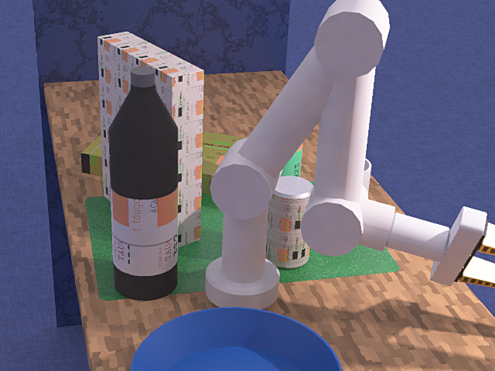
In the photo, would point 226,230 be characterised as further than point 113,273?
No

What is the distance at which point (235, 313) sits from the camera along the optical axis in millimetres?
1063

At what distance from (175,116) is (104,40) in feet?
0.625

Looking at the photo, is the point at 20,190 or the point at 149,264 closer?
the point at 149,264

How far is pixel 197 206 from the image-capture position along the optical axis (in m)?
1.260

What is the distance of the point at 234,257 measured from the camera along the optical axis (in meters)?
1.114

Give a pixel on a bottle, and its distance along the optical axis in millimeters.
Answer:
[144,192], 1069 millimeters

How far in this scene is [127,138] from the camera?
1.040 metres

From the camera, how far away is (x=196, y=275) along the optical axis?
120.5 centimetres

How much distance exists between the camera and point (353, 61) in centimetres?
94.7

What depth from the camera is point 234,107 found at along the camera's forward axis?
176.5cm

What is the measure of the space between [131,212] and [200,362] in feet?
0.683

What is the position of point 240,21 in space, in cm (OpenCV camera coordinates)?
(-1.5, -36.5, 189.2)

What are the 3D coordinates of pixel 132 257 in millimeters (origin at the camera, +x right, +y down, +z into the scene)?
(-150, 95, 1116)

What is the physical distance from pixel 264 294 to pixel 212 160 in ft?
1.260

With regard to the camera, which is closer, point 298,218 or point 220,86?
point 298,218

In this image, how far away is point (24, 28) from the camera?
4258 mm

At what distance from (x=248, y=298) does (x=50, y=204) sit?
0.979 metres
